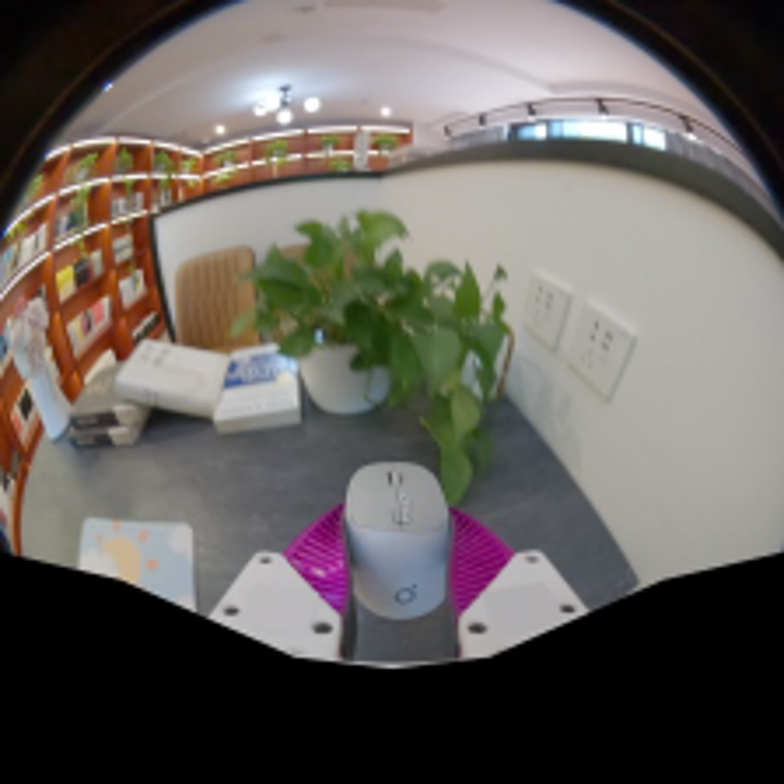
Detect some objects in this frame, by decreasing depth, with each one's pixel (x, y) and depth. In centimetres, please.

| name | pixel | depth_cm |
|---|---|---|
| green potted plant | [386, 141] | 333.0 |
| green potted plant | [327, 141] | 319.7 |
| green potted plant | [278, 152] | 308.8 |
| brown wicker chair | [211, 295] | 111.4 |
| white book | [260, 383] | 47.7 |
| white book | [183, 379] | 42.9 |
| white electrical outlet | [547, 299] | 37.7 |
| green potted plant | [362, 327] | 31.4 |
| white electrical outlet | [600, 348] | 29.6 |

